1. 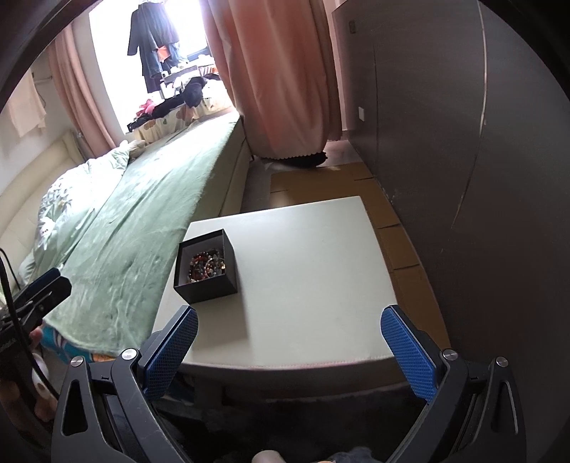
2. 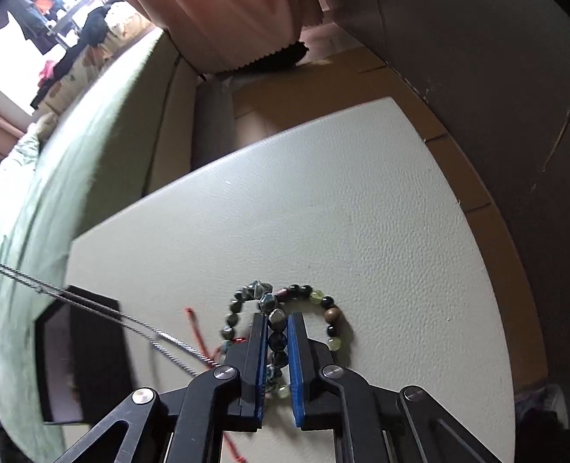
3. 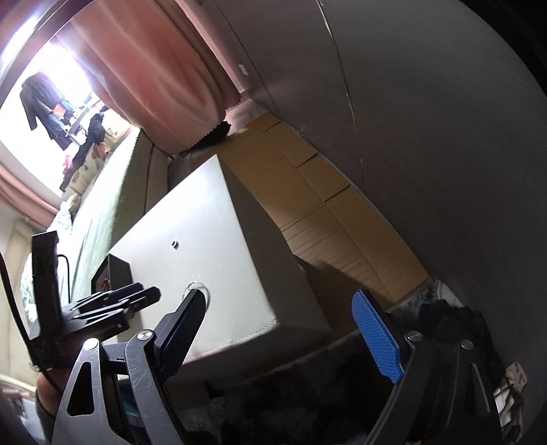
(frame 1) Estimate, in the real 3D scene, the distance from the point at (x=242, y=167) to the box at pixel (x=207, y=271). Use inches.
41.2 inches.

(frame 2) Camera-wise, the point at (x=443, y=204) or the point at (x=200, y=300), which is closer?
The point at (x=443, y=204).

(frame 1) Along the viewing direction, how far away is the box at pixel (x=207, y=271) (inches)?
15.3 inches.

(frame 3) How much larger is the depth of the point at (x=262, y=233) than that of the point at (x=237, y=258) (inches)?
4.9 inches.

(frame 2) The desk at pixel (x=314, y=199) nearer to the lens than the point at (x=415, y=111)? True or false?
True.

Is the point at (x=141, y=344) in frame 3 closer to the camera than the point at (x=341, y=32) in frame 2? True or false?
True.

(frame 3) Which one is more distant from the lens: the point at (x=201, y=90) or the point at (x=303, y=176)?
The point at (x=201, y=90).

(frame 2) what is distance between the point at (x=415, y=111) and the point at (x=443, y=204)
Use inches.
30.2 inches.

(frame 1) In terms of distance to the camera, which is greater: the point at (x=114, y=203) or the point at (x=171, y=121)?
The point at (x=171, y=121).

